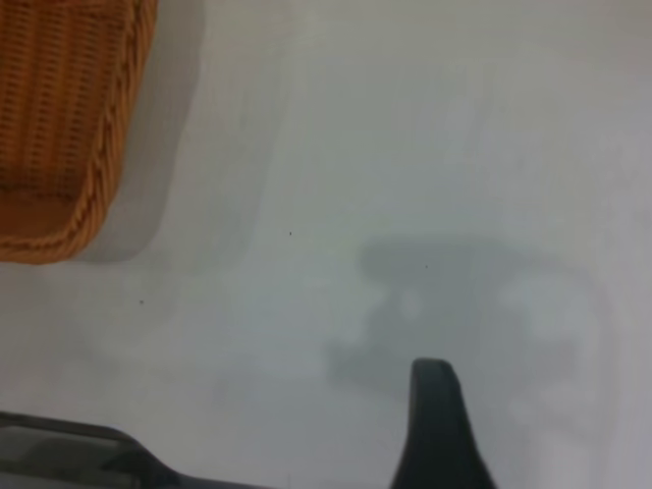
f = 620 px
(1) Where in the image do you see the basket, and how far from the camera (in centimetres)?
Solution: column 61, row 122, 42 cm
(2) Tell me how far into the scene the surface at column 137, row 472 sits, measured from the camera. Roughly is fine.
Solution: 42 cm
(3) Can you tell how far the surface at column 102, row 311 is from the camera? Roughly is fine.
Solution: 42 cm
